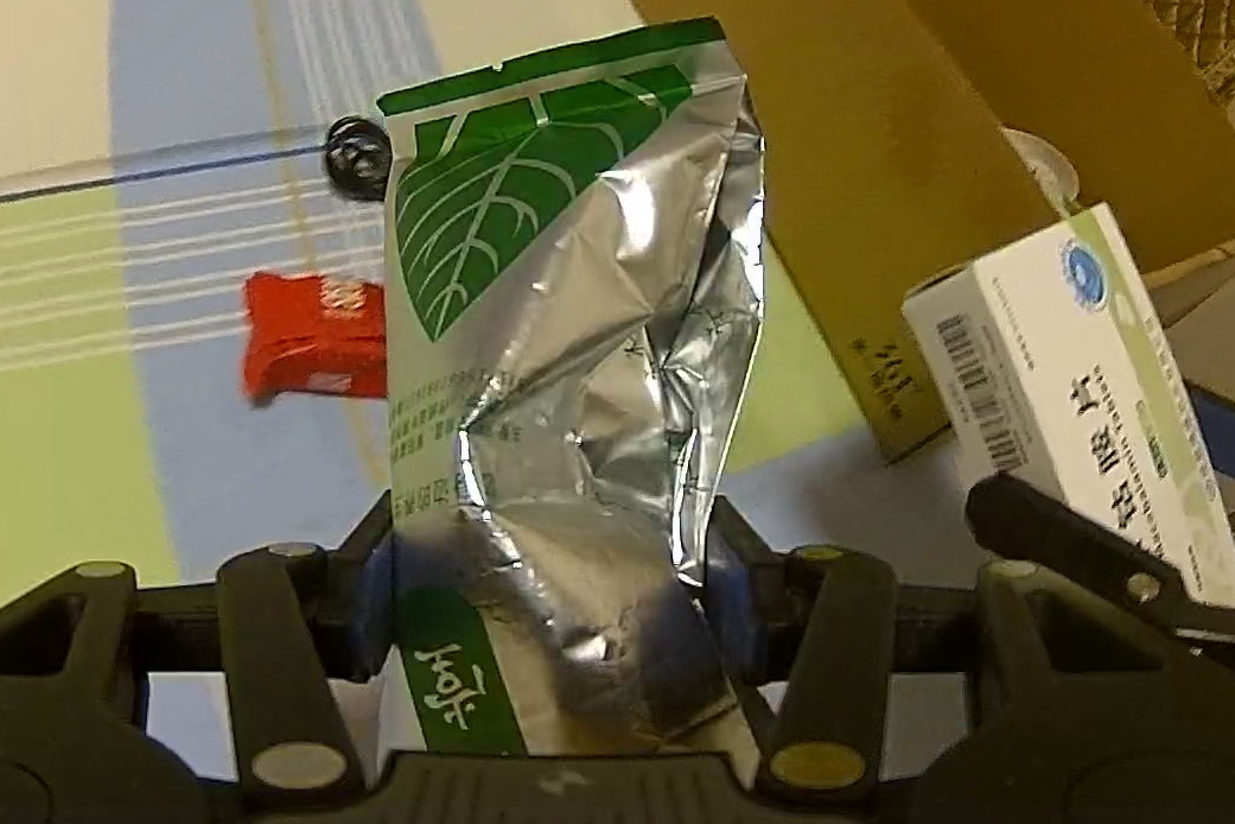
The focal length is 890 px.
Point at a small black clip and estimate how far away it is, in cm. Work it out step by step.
Position in the image: (355, 154)
Edge pixels: (356, 115), (356, 202)
Size in pixels = 202 - 115 = 87 px
Physical size ≈ 3.4 cm
Depth = focal length * physical size / size in pixels = 890 * 3.4 / 87 = 34.8 cm
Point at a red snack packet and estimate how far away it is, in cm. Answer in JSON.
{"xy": [316, 331], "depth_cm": 28.1}
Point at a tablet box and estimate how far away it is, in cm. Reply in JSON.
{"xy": [1051, 374], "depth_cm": 17.6}
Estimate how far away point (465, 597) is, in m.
0.122
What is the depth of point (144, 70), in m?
0.341
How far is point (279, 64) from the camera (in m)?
0.364
